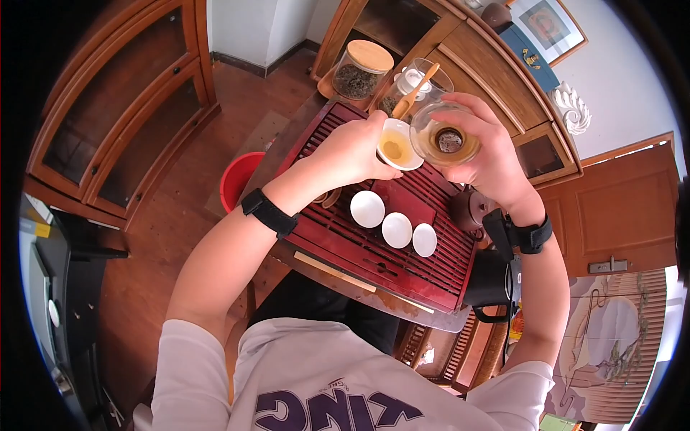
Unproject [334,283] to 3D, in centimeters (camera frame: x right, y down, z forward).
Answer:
(-3.6, 8.9, 37.4)

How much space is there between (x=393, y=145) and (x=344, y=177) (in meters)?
0.12

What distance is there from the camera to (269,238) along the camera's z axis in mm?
214

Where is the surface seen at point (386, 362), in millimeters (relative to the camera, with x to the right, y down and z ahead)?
(57, 237, 350)

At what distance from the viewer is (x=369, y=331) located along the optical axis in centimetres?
49.0

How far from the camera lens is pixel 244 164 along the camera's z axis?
22.78 inches

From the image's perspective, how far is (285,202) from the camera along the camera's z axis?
0.679 ft

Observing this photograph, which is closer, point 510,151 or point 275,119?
point 510,151

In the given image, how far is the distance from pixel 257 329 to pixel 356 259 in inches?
10.68

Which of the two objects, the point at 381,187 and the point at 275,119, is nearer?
the point at 381,187

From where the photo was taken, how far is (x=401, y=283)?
1.197ft

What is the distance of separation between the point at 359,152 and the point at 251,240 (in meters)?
0.15

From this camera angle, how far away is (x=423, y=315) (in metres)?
0.43

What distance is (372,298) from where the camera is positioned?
15.69 inches

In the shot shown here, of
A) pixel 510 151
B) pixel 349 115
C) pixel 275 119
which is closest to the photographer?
pixel 510 151

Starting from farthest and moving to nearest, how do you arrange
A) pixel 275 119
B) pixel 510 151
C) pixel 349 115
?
pixel 275 119, pixel 349 115, pixel 510 151

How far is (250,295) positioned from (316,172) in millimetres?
744

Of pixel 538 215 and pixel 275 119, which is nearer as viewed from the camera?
pixel 538 215

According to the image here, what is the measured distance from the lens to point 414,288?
0.37 meters

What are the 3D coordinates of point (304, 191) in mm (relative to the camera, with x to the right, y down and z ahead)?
(-49, -41, 212)

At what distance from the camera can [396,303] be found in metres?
0.41

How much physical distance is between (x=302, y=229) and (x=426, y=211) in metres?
0.23

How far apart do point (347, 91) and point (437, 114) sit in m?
0.27
